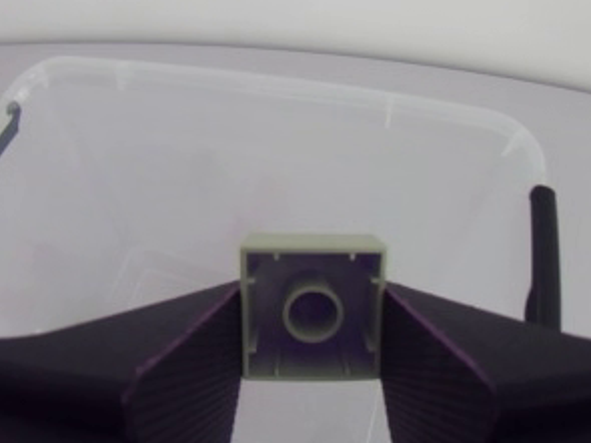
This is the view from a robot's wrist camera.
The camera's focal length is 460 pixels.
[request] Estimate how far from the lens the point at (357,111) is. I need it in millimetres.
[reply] 203 mm.
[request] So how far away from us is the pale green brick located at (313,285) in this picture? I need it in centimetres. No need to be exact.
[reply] 10 cm.
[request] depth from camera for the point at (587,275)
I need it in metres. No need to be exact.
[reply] 0.32 m.
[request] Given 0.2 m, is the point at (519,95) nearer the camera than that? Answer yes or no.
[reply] No.
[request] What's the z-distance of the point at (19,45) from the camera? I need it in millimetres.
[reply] 562 mm.
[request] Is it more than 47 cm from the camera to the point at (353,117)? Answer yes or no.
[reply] No.
